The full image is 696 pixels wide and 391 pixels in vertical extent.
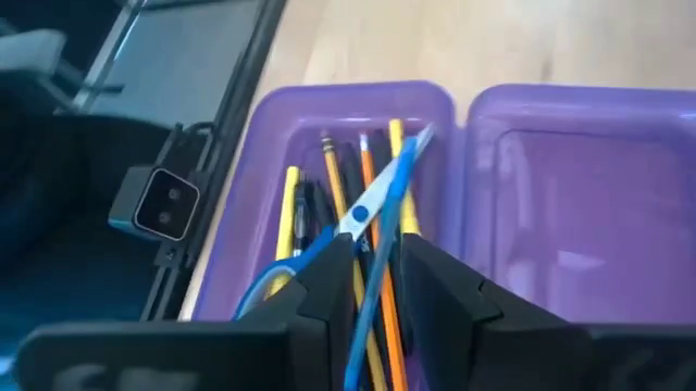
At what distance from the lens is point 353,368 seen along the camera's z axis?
0.593 ft

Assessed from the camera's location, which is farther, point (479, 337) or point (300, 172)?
point (300, 172)

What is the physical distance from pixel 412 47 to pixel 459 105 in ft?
0.20

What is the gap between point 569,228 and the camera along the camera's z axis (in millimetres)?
189

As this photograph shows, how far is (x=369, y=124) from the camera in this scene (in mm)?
243

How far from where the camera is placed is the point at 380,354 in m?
0.19

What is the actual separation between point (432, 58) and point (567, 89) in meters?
0.09

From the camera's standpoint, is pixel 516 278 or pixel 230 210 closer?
pixel 516 278

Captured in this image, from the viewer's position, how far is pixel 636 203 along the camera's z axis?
0.18 metres

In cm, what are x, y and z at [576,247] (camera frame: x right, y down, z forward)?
(12.1, 2.7, 18.5)

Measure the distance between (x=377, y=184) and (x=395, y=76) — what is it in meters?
0.09

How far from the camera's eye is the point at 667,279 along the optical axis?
169 millimetres

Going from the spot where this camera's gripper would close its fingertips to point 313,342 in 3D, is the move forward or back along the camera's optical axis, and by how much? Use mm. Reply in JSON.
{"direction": "back", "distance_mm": 60}

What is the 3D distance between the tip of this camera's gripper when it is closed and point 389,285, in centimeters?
9.1

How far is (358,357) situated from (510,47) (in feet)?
0.71

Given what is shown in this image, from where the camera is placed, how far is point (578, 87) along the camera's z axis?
0.19 meters

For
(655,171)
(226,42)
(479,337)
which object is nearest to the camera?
(479,337)

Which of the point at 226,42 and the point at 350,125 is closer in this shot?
the point at 350,125

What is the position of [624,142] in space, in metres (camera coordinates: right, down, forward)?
(0.153, -0.029, 0.193)

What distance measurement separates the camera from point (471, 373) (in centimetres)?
6.4

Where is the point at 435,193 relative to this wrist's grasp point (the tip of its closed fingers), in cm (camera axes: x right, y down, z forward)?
(4.2, -1.9, 10.0)

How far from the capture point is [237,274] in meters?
0.23

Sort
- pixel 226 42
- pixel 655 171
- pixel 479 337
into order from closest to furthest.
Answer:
pixel 479 337
pixel 655 171
pixel 226 42

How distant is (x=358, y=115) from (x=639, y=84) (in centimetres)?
16.7

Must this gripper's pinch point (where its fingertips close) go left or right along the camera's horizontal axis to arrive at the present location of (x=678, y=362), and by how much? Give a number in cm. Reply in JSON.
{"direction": "right", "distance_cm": 2.3}

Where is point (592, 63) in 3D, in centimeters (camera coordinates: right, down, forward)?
(15.1, -8.1, 21.6)

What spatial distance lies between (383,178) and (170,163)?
0.15 meters
